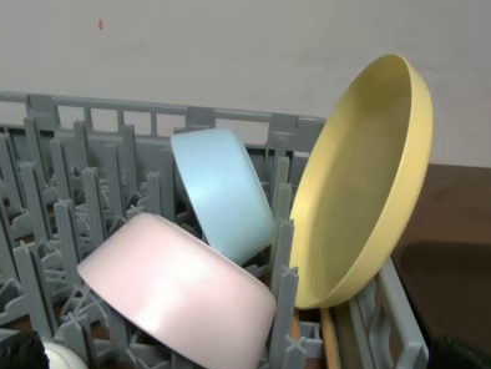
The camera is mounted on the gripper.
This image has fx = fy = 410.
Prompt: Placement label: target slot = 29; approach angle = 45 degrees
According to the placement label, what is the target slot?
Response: The target slot is 29.

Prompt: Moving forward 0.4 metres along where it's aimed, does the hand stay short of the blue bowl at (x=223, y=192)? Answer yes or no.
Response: No.

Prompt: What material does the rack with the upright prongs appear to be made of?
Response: The rack appears to be made of plastic.

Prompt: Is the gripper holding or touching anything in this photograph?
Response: The gripper does not appear to be holding or touching anything.

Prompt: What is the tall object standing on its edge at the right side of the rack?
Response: It is a yellow dish with a shallow rim, resembling a plate or shallow bowl.

